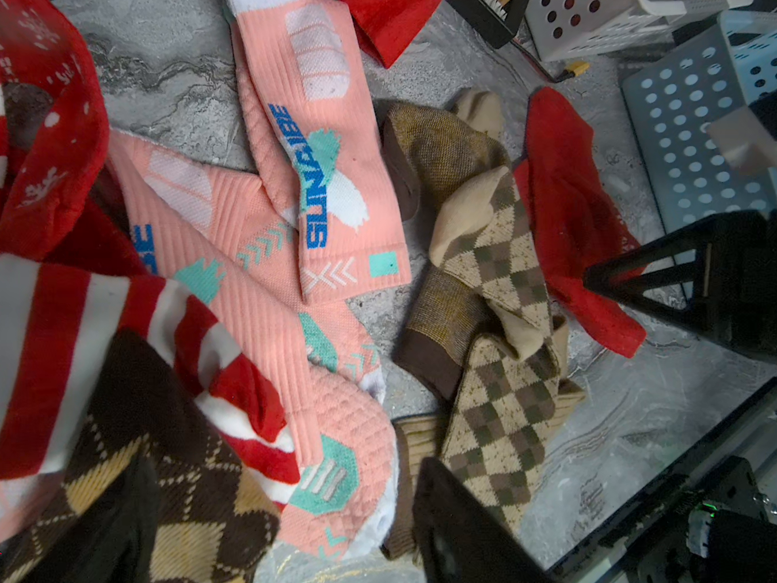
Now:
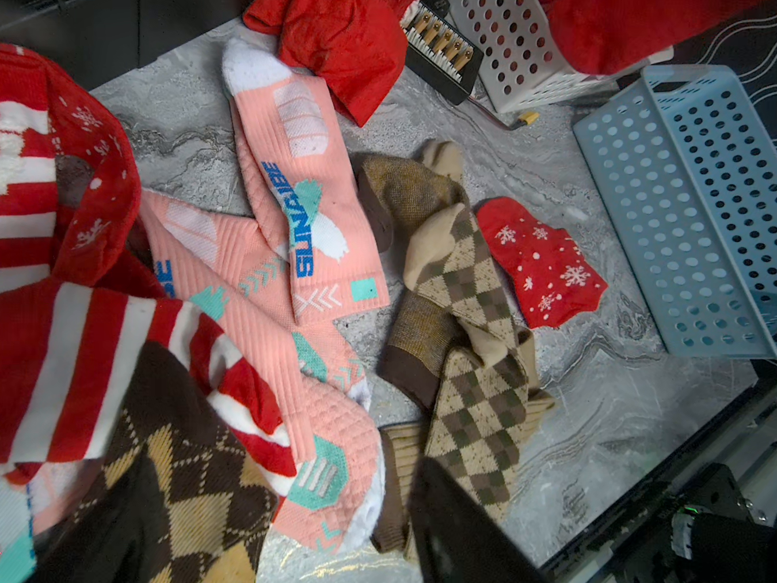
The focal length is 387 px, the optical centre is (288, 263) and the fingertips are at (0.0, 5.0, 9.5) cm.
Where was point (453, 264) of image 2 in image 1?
[487, 238]
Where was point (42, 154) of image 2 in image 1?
out of view
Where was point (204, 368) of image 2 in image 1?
[192, 364]
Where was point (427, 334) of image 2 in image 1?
[451, 318]
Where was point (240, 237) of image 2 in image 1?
[240, 196]
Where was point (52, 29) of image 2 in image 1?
out of view
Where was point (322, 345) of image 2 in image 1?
[332, 328]
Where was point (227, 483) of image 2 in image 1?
[218, 511]
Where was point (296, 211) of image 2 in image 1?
[310, 167]
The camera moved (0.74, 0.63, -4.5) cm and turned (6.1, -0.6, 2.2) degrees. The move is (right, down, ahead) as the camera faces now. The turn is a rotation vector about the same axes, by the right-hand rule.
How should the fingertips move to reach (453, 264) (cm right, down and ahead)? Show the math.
Match in image 1: (487, 238)
Lens distortion: small
Without the rotation = (487, 238) rotated by (-6.1, 0.6, -2.2) degrees = (491, 271)
Parallax in x = 491 - 453 = 38 px
Pixels from centre = 491 - 288 = 203 px
Depth = (focal length · move right - pixels from centre · move ahead) / parallax = (387 · 0.74 - 203 · (-4.5)) / 38 = (286.38 - (-913.5)) / 38 = 1199.88 / 38 = 31.6 cm
Right of the camera = (x - centre x) · depth / focal length = (453 - 288) · 31.6 / 387 = 13.5 cm
Down from the camera = (y - centre y) · depth / focal length = (264 - 263) · 31.6 / 387 = 0.1 cm
From the fingertips = (right, down, depth) - fingertips = (13.5, 0.1, 31.6) - (0.0, 5.0, 9.5) = (13.5, -4.9, 22.1) cm
Between the fingers? no
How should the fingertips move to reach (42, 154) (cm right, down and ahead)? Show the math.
Match in image 1: out of view, so can't triangulate
Depth by eye ≈ 22.2 cm
Right of the camera ≈ -14.2 cm
Down from the camera ≈ -5.9 cm
From the fingertips = (right, down, depth) - fingertips = (-14.2, -5.9, 22.2) - (0.0, 5.0, 9.5) = (-14.2, -10.9, 12.7) cm
Between the fingers? no
